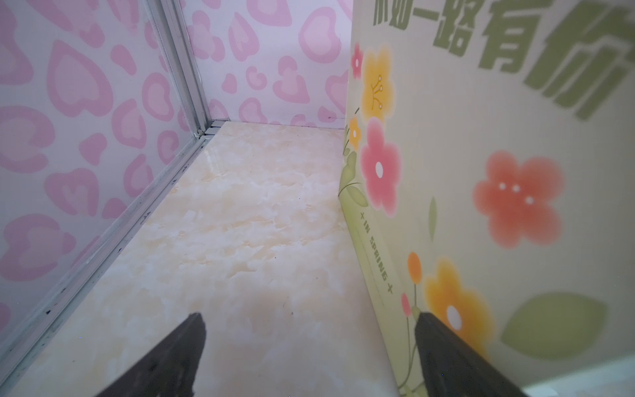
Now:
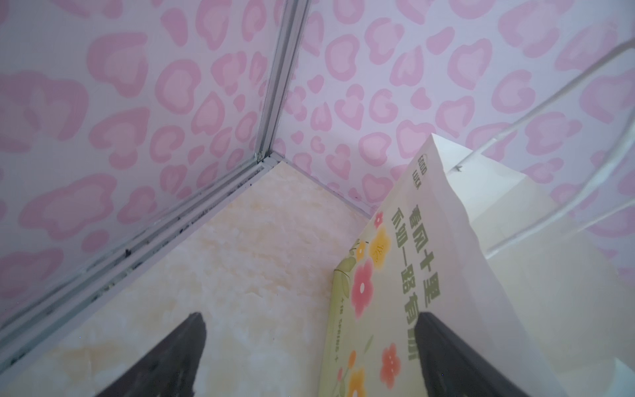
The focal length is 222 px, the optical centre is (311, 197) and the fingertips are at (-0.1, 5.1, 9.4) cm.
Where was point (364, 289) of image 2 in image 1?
[384, 166]
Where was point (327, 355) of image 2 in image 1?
[374, 293]
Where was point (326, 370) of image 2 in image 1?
[383, 313]
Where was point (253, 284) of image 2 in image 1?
[236, 262]
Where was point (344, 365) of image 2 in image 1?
[405, 286]
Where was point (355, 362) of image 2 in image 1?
[422, 267]
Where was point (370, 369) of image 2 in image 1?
[463, 245]
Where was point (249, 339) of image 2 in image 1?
[255, 333]
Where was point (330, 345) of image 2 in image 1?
[373, 277]
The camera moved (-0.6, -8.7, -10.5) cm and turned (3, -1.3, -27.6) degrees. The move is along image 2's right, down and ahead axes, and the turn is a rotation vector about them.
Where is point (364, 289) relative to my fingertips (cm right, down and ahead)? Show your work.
Match in image 1: (384, 166)
Lens distortion: small, but non-square pixels can throw off triangulation
Depth by eye ~ 24.8 cm
Right of the camera ~ 6.0 cm
Down from the camera ~ 9.6 cm
Offset = (right, down, depth) - fingertips = (6.0, 9.6, 24.8) - (-0.1, 5.1, 9.4) = (6.1, 4.5, 15.4) cm
Would the fingertips close on that exact spot? no
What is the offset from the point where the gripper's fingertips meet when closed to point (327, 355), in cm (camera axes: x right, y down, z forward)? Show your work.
Match in image 1: (374, 293)
Lens distortion: small, but non-square pixels can throw off triangulation
Depth by eye ~ 28.1 cm
Right of the camera ~ 2.0 cm
Down from the camera ~ 18.7 cm
Offset = (right, down, depth) - fingertips = (2.0, 18.7, 28.1) - (-0.1, 5.1, 9.4) = (2.1, 13.6, 18.7) cm
Would the fingertips close on that exact spot? no
